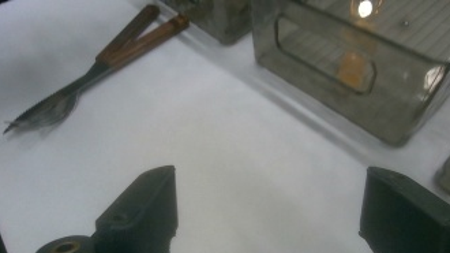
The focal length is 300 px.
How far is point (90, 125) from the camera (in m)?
0.259
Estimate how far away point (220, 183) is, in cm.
21.4
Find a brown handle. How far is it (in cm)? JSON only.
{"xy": [137, 48], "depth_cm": 29.6}
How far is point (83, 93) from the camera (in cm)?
28.1
